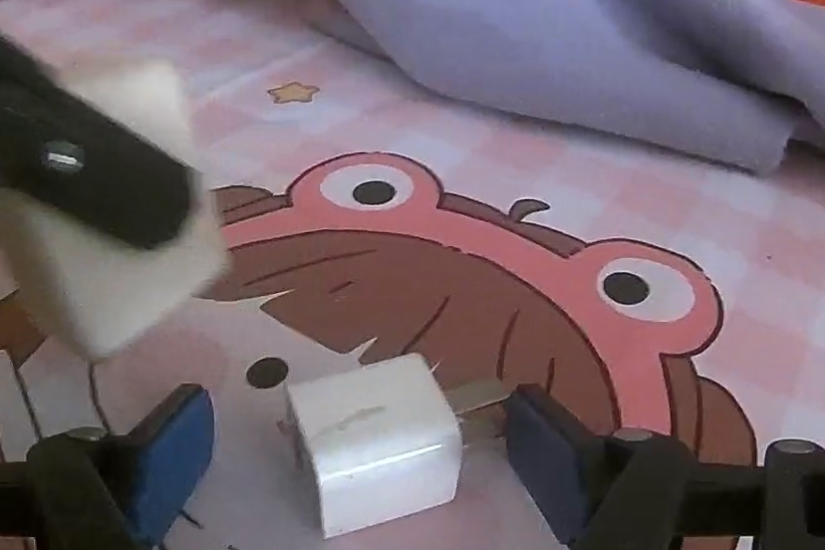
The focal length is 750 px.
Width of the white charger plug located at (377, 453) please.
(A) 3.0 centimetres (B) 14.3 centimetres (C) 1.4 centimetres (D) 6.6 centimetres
(A)
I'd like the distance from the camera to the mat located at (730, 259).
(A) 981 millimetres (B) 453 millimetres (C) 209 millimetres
(C)
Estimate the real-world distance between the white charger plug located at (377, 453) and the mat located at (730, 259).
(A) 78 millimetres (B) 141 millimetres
(B)
